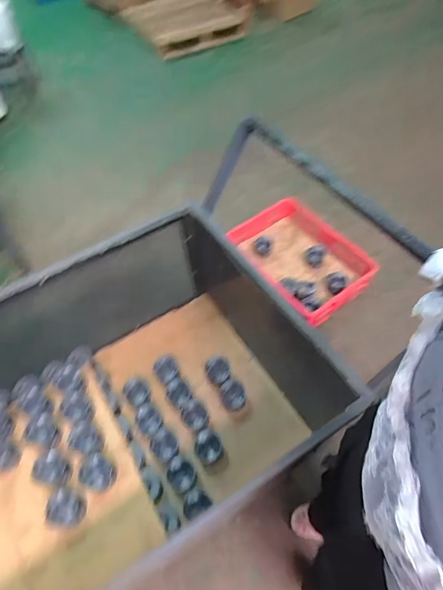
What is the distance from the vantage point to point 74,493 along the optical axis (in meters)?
1.023

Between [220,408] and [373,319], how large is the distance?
2.551ft

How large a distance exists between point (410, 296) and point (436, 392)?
1496mm

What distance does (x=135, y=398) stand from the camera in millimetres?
1225

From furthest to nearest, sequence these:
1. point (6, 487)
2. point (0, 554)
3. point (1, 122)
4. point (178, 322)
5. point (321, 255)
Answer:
point (1, 122) → point (321, 255) → point (178, 322) → point (6, 487) → point (0, 554)

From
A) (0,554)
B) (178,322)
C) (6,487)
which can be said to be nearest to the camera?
(0,554)

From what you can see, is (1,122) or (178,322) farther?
(1,122)

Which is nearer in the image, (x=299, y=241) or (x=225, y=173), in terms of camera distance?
(x=225, y=173)

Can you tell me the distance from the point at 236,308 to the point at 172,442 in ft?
1.771

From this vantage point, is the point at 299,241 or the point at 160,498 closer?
the point at 160,498

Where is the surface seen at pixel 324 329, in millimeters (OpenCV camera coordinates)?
(435, 145, 1557)

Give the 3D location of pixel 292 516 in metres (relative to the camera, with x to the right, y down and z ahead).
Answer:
(0.231, 0.727, 1.202)

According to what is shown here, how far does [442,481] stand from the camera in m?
0.244

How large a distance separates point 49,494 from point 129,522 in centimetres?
24.9

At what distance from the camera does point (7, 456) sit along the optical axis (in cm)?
110.2

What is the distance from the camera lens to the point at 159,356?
4.387 feet

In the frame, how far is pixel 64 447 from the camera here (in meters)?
1.104

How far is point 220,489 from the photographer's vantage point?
3.478 feet

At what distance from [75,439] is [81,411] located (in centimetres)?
7.8

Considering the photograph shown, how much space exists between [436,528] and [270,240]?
5.351ft

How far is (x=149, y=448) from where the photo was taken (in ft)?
3.752

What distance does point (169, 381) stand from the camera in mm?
1254

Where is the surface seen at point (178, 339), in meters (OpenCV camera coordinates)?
(-0.161, 0.168, 1.387)
